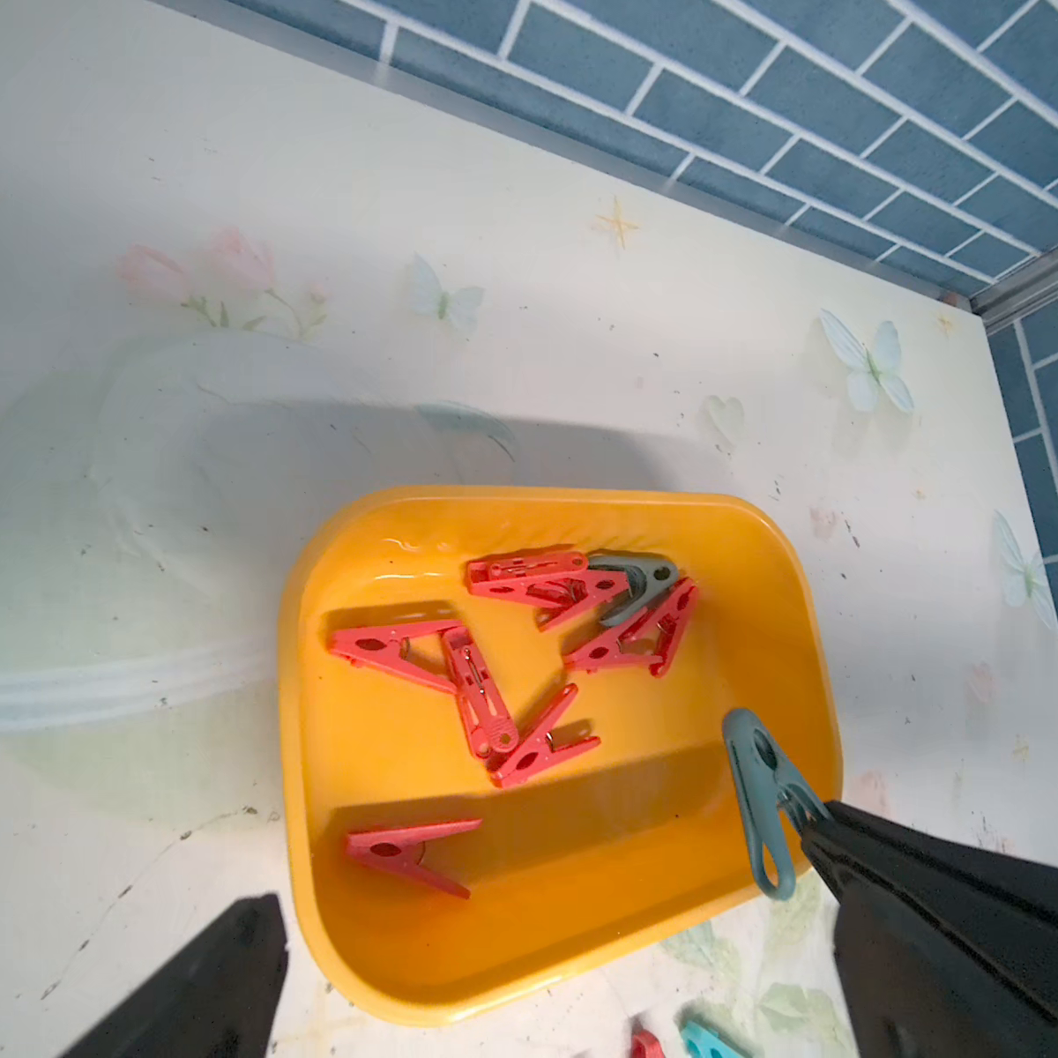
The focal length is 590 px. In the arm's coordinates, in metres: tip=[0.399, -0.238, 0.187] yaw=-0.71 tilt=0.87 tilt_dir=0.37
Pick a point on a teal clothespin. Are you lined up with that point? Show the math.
Teal clothespin: at (774, 787)
Spot straight below the gripper: (351, 803)
Error right in the picture: about 0.143 m
Error up in the picture: about 0.004 m
Picture right, in the arm's axes = (cos(yaw), sin(yaw)) = (cos(-0.71), sin(-0.71)) = (0.758, -0.652)
Picture up, in the arm's axes = (-sin(yaw), cos(yaw)) = (0.652, 0.758)
Move = error right * picture right + error up * picture up = 0.143 * (0.758, -0.652) + 0.004 * (0.652, 0.758) = (0.111, -0.090) m
Goal = tip + move = (0.399, -0.238) + (0.111, -0.090) = (0.510, -0.328) m
Distance to move = sqrt(0.111^2 + (-0.090)^2) = 0.143 m
Lined up (within 0.02 m)? 0.143 >= 0.02, so no
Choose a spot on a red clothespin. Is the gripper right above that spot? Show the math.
Red clothespin: at (392, 850)
Spot straight below the gripper: (351, 803)
Error right in the picture: about 0.017 m
Error up in the picture: about -0.018 m
Picture right, in the arm's axes = (cos(yaw), sin(yaw)) = (cos(-0.71), sin(-0.71)) = (0.758, -0.652)
Picture up, in the arm's axes = (-sin(yaw), cos(yaw)) = (0.652, 0.758)
Move = error right * picture right + error up * picture up = 0.017 * (0.758, -0.652) + (-0.018) * (0.652, 0.758) = (0.001, -0.025) m
Goal = tip + move = (0.399, -0.238) + (0.001, -0.025) = (0.400, -0.263) m
Distance to move = sqrt(0.001^2 + (-0.025)^2) = 0.025 m
Lined up (within 0.02 m)? 0.025 >= 0.02, so no
